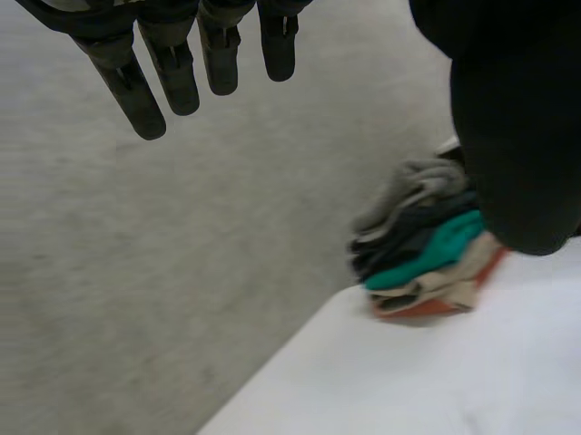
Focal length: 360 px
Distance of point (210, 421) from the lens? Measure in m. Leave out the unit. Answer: 0.692
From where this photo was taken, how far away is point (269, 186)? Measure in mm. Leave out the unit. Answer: 966
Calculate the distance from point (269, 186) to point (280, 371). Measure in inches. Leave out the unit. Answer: 18.5
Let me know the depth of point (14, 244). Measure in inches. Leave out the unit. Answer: 23.0
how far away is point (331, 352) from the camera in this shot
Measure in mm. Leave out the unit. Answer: 684
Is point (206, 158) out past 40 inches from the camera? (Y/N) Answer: N
